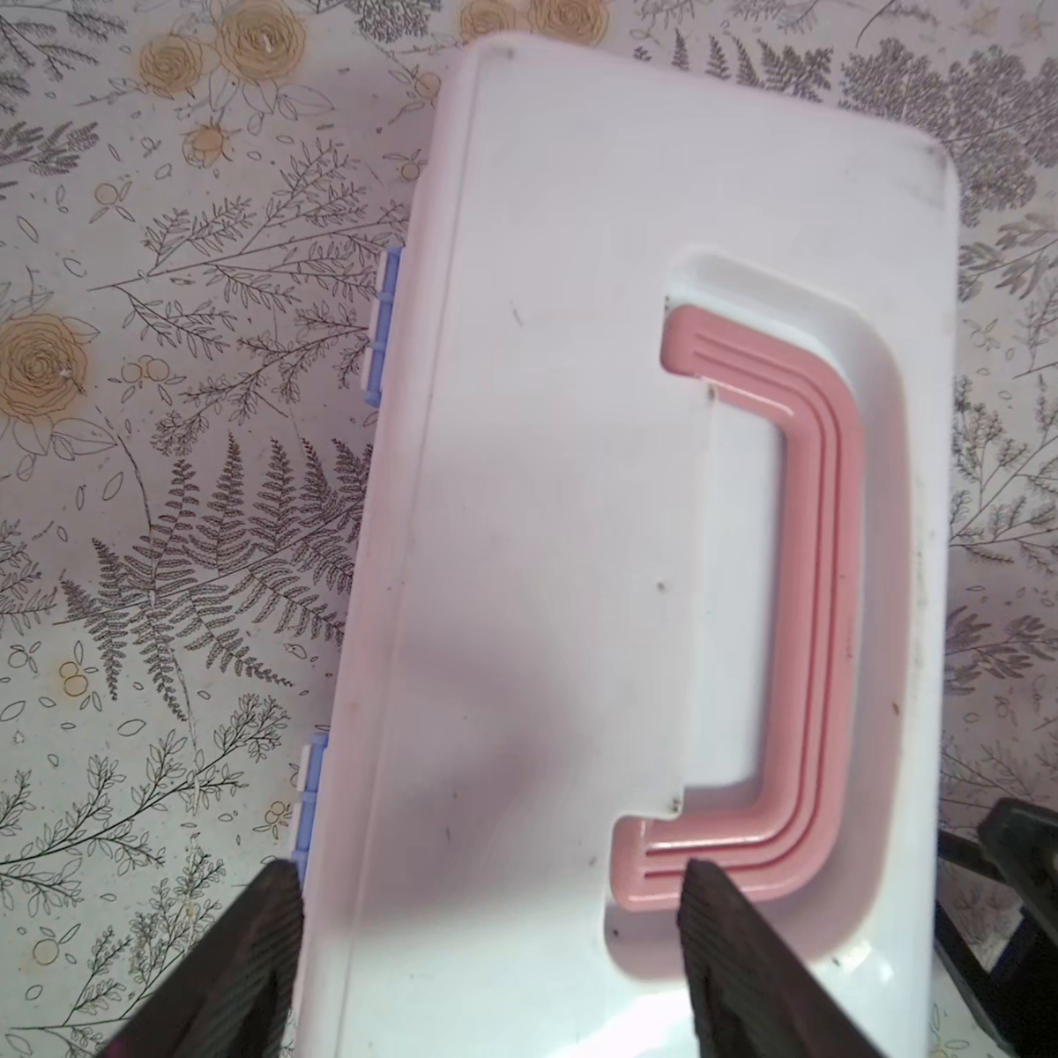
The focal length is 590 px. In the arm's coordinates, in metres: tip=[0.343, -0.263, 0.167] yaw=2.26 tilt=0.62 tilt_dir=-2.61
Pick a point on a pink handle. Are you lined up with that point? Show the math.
Pink handle: at (769, 843)
Where the gripper would land, going straight down: (473, 837)
Error right in the picture ≈ 0.066 m
Error up in the picture ≈ -0.004 m
Picture right, in the arm's axes = (cos(yaw), sin(yaw)) = (cos(2.26), sin(2.26)) = (-0.636, 0.772)
Picture up, in the arm's axes = (-sin(yaw), cos(yaw)) = (-0.772, -0.636)
Move = error right × picture right + error up × picture up = 0.066 × (-0.636, 0.772) + (-0.004) × (-0.772, -0.636) = (-0.039, 0.053) m
Target = tip + move = (0.343, -0.263) + (-0.039, 0.053) = (0.304, -0.210) m
Distance to move = √((-0.039)² + 0.053²) = 0.066 m
Lined up (within 0.02 m)? 0.066 ≥ 0.02, so no
